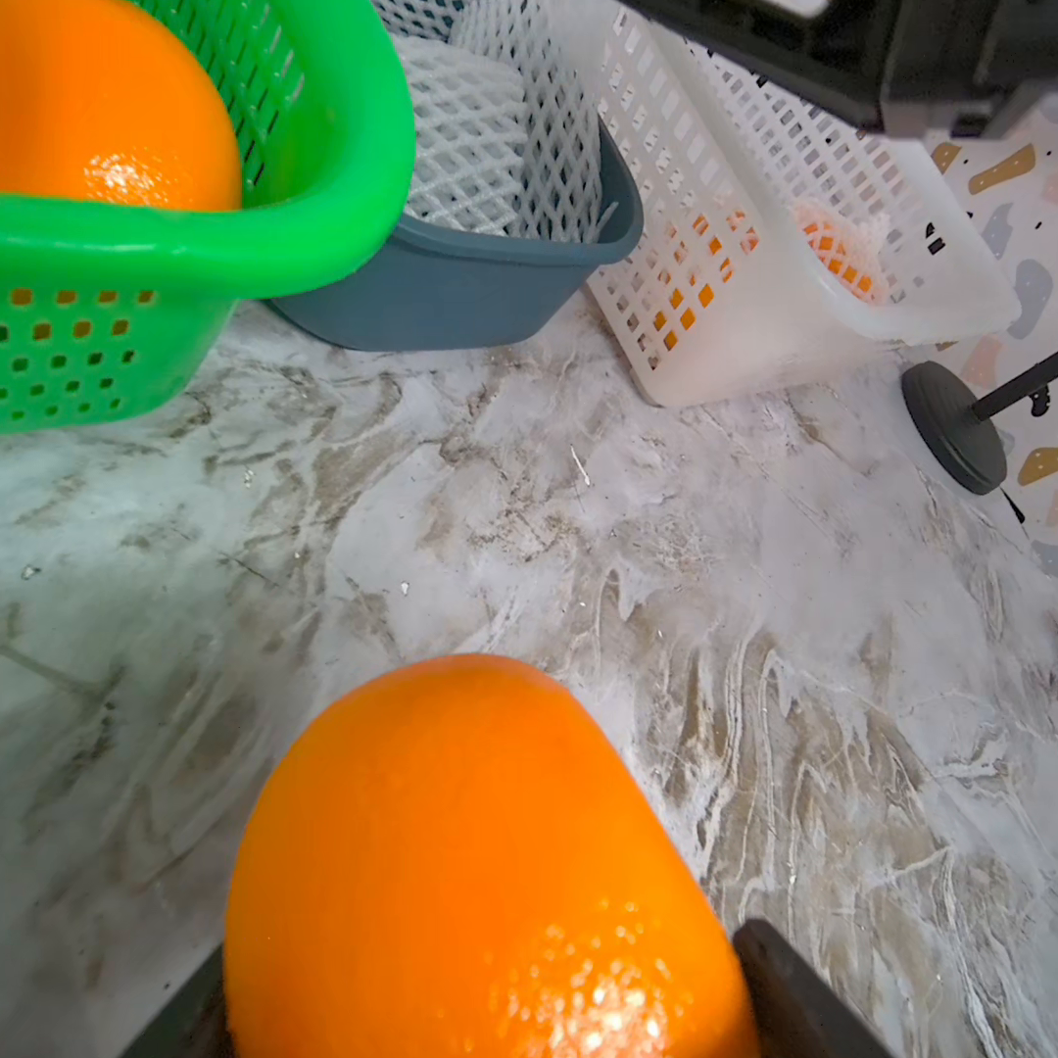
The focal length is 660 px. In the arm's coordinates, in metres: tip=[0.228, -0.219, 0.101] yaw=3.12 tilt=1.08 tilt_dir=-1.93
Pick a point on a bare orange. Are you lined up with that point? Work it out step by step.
Bare orange: pixel (483, 868)
Going straight down, the gripper lands at: (496, 958)
Offset right in the picture ≈ -0.017 m
Offset up in the picture ≈ 0.008 m
Picture right, in the arm's axes = (cos(yaw), sin(yaw)) = (cos(3.12), sin(3.12)) = (-1.000, 0.022)
Picture up, in the arm's axes = (-sin(yaw), cos(yaw)) = (-0.022, -1.000)
Move = offset right × picture right + offset up × picture up = -0.017 × (-1.000, 0.022) + 0.008 × (-0.022, -1.000) = (0.017, -0.008) m
New position = tip + move = (0.228, -0.219) + (0.017, -0.008) = (0.245, -0.227) m
Length of the move = √(0.017² + (-0.008)²) = 0.019 m
Lined up (within 0.02 m)? 0.019 < 0.02, so yes
